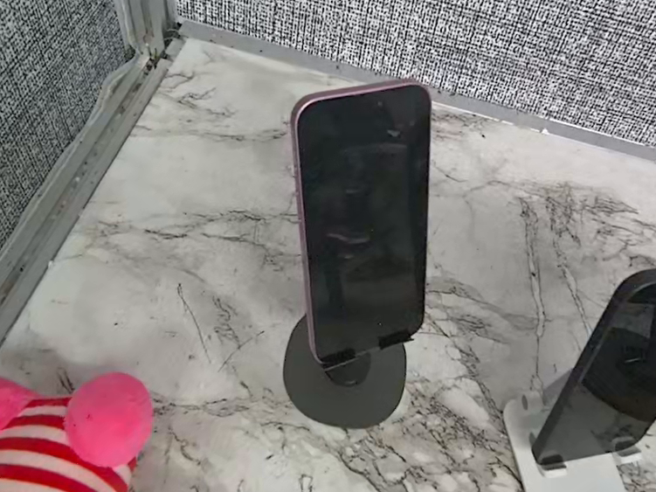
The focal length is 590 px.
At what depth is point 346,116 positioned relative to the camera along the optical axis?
10.72 inches

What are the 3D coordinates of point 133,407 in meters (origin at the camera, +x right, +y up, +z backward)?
(-0.094, -0.074, -0.299)

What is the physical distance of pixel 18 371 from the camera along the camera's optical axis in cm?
38.2

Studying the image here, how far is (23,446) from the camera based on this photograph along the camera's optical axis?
0.962 ft

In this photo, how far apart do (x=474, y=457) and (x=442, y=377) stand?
5.2 cm

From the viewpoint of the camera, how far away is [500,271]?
45.3 centimetres

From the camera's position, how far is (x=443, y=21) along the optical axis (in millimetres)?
541

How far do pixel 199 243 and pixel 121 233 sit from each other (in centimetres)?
5.6

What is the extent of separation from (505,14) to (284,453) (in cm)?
40.1

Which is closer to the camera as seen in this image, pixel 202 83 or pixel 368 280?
pixel 368 280

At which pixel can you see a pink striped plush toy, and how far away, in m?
[34, 477], 0.284 m

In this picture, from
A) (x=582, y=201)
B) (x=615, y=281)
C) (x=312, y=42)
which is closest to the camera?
(x=615, y=281)

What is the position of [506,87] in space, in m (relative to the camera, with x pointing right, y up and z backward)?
(0.181, 0.148, -0.572)

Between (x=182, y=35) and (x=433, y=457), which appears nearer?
(x=433, y=457)

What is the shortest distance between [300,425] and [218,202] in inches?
6.96

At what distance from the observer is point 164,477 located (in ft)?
1.166

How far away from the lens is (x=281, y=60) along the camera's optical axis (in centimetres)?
56.2

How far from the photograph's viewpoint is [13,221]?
0.498 m
